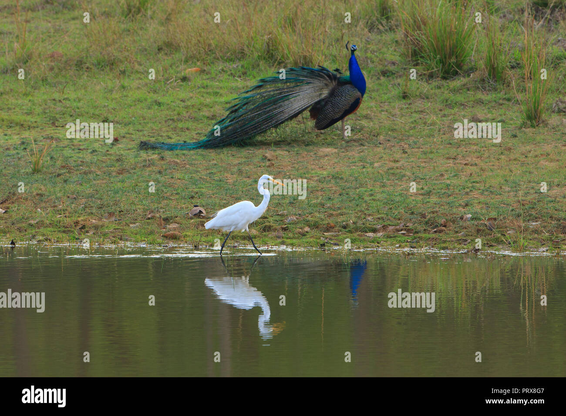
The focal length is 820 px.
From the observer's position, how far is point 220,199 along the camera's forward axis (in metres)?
9.11

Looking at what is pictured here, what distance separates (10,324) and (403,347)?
8.23 feet

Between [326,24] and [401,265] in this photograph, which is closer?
[401,265]

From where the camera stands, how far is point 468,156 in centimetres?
1059

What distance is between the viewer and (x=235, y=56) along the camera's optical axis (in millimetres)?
14625

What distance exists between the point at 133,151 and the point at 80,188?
1.74 meters

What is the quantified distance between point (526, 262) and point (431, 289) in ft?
4.57

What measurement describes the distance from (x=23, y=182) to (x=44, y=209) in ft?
3.40

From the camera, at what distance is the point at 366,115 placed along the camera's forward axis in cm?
1264

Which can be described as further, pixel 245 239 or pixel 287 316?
pixel 245 239

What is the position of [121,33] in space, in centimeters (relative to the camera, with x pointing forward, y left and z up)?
(1551, 304, 329)

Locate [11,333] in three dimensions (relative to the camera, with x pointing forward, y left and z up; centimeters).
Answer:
(507, 167, -77)

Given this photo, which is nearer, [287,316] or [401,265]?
[287,316]

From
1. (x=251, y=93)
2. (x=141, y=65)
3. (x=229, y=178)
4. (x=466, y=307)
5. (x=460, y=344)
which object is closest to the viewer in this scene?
(x=460, y=344)

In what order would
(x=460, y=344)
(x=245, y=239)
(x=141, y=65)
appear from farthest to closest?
(x=141, y=65), (x=245, y=239), (x=460, y=344)

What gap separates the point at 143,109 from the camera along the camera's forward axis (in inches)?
515

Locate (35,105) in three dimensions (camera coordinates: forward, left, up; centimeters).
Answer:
(1316, 396, 164)

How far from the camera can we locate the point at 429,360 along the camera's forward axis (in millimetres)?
4480

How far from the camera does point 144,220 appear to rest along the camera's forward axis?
8602mm

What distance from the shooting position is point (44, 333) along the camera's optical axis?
16.5 ft

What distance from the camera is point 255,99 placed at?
12000 millimetres

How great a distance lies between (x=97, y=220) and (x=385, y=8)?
8720 millimetres
